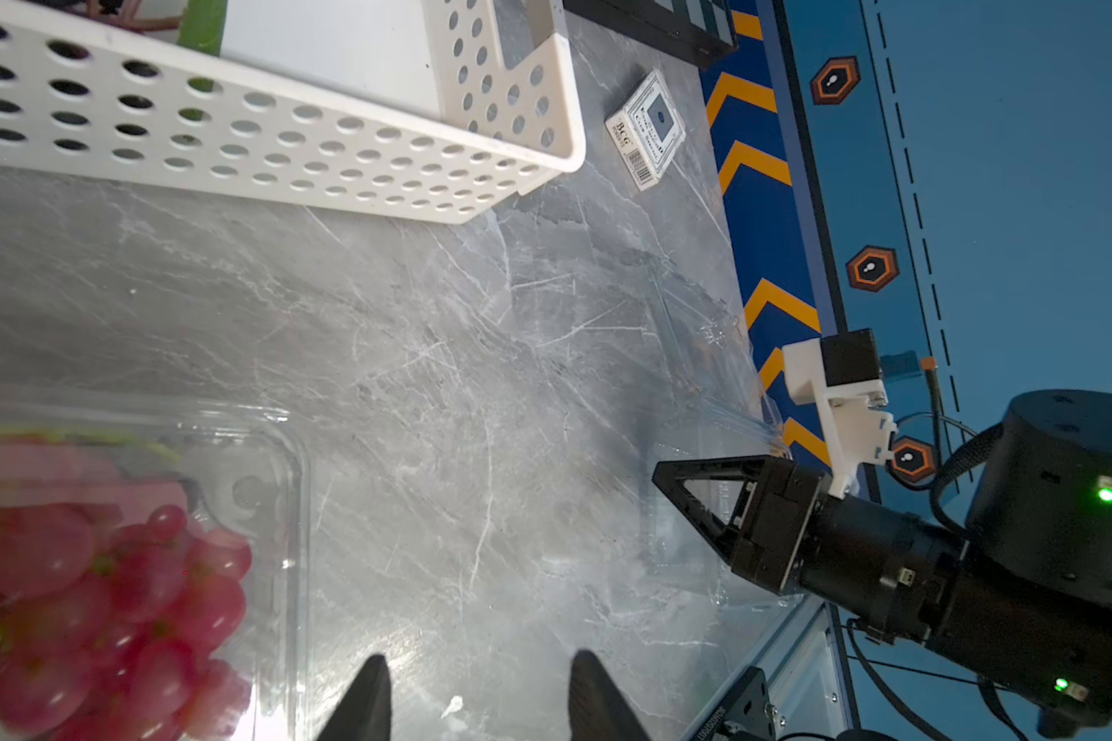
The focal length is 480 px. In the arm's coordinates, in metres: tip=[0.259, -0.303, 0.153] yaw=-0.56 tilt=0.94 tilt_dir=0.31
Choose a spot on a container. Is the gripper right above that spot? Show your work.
Container: pixel (223, 452)
Spot straight below the gripper: (264, 594)
Offset right in the picture ≈ -0.020 m
Offset up in the picture ≈ 0.052 m
Picture right, in the arm's axes = (cos(yaw), sin(yaw)) = (cos(-0.56), sin(-0.56)) = (0.847, -0.531)
Picture up, in the arm's axes = (-sin(yaw), cos(yaw)) = (0.531, 0.847)
Move = offset right × picture right + offset up × picture up = -0.020 × (0.847, -0.531) + 0.052 × (0.531, 0.847) = (0.011, 0.055) m
Target = tip + move = (0.259, -0.303) + (0.011, 0.055) = (0.270, -0.248) m
Length of the move = √(0.011² + 0.055²) = 0.056 m
Lined up (within 0.02 m)? 0.056 ≥ 0.02, so no
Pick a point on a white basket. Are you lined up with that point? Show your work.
White basket: pixel (55, 93)
Spot straight below the gripper: (264, 594)
Offset right in the picture ≈ -0.080 m
Offset up in the picture ≈ 0.132 m
Picture right, in the arm's axes = (cos(yaw), sin(yaw)) = (cos(-0.56), sin(-0.56)) = (0.847, -0.531)
Picture up, in the arm's axes = (-sin(yaw), cos(yaw)) = (0.531, 0.847)
Move = offset right × picture right + offset up × picture up = -0.080 × (0.847, -0.531) + 0.132 × (0.531, 0.847) = (0.002, 0.154) m
Target = tip + move = (0.259, -0.303) + (0.002, 0.154) = (0.261, -0.149) m
Length of the move = √(0.002² + 0.154²) = 0.154 m
Lined up (within 0.02 m)? 0.154 ≥ 0.02, so no
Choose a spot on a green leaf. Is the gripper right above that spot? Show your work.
Green leaf: pixel (204, 18)
Spot straight below the gripper: (264, 594)
Offset right in the picture ≈ -0.050 m
Offset up in the picture ≈ 0.173 m
Picture right, in the arm's axes = (cos(yaw), sin(yaw)) = (cos(-0.56), sin(-0.56)) = (0.847, -0.531)
Picture up, in the arm's axes = (-sin(yaw), cos(yaw)) = (0.531, 0.847)
Move = offset right × picture right + offset up × picture up = -0.050 × (0.847, -0.531) + 0.173 × (0.531, 0.847) = (0.050, 0.173) m
Target = tip + move = (0.259, -0.303) + (0.050, 0.173) = (0.309, -0.130) m
Length of the move = √(0.050² + 0.173²) = 0.180 m
Lined up (within 0.02 m)? 0.180 ≥ 0.02, so no
